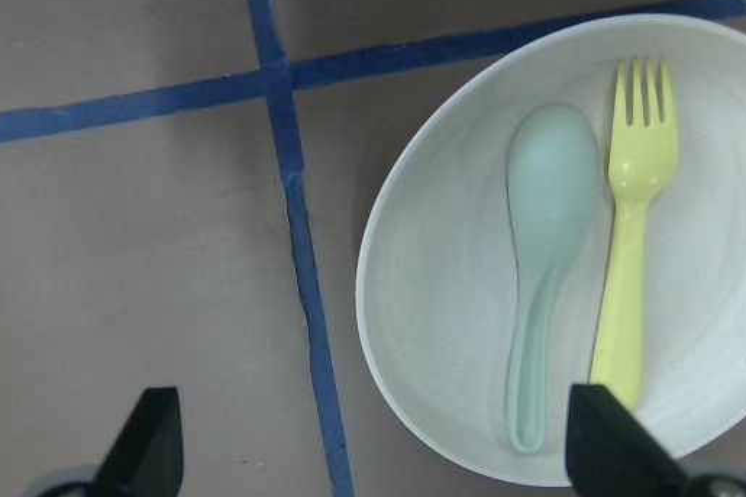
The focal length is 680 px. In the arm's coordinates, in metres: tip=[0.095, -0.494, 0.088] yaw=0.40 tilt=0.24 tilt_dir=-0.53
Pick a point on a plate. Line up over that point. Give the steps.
Plate: pixel (436, 262)
Where the gripper would land: (315, 220)
Gap right in the picture: about 0.051 m
Gap up in the picture: about -0.021 m
Picture right, in the arm's axes = (cos(yaw), sin(yaw)) = (cos(0.40), sin(0.40)) = (0.921, 0.389)
Picture up, in the arm's axes = (-sin(yaw), cos(yaw)) = (-0.389, 0.921)
Move = gap right * picture right + gap up * picture up = 0.051 * (0.921, 0.389) + (-0.021) * (-0.389, 0.921) = (0.055, 0.000) m
New position = tip + move = (0.095, -0.494) + (0.055, 0.000) = (0.150, -0.494) m
Length of the move = sqrt(0.055^2 + 0.000^2) = 0.055 m
Lined up before the move (within 0.02 m)? 0.055 >= 0.02, so no
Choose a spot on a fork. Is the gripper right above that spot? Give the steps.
Fork: pixel (642, 147)
Where the gripper would land: (315, 220)
Gap right in the picture: about 0.122 m
Gap up in the picture: about 0.030 m
Picture right, in the arm's axes = (cos(yaw), sin(yaw)) = (cos(0.40), sin(0.40)) = (0.921, 0.389)
Picture up, in the arm's axes = (-sin(yaw), cos(yaw)) = (-0.389, 0.921)
Move = gap right * picture right + gap up * picture up = 0.122 * (0.921, 0.389) + 0.030 * (-0.389, 0.921) = (0.101, 0.075) m
New position = tip + move = (0.095, -0.494) + (0.101, 0.075) = (0.196, -0.419) m
Length of the move = sqrt(0.101^2 + 0.075^2) = 0.126 m
Lined up (within 0.02 m)? 0.126 >= 0.02, so no
